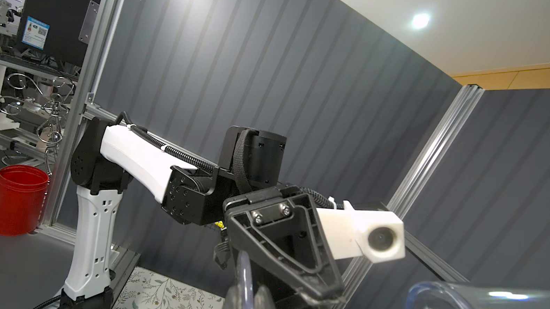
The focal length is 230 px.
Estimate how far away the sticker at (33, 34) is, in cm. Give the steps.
Actual size ~ 6.5 cm
Opposite edges: (31, 45), (38, 21)
Apparent size = sqrt((38 - 31)**2 + (45 - 21)**2) = 25 px
Depth = focal length * actual size / apparent size = 230 * 6.5 / 25 = 59.8 cm
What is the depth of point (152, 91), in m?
0.67
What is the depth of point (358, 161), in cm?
77.6
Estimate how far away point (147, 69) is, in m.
0.66
